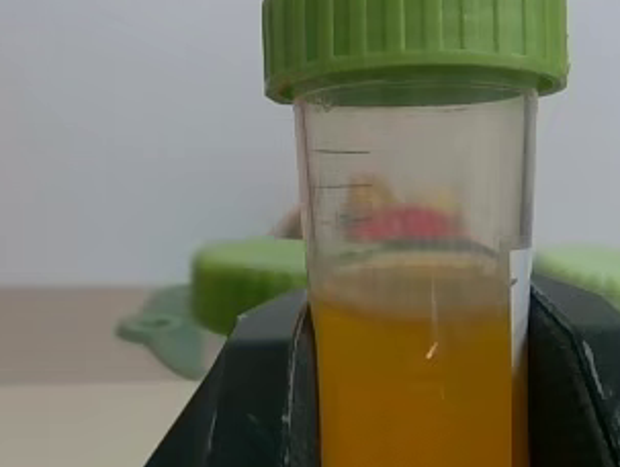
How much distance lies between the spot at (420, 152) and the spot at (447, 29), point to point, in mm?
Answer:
That's roughly 13 mm.
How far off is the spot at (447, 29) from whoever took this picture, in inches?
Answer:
About 3.0 in.
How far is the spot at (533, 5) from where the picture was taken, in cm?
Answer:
Approximately 7.9 cm.
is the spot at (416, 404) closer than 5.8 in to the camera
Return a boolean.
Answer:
true
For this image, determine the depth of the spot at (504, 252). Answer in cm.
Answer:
The camera is 8.4 cm from the spot at (504, 252).
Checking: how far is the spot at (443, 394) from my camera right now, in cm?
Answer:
I'd say 8.2 cm.
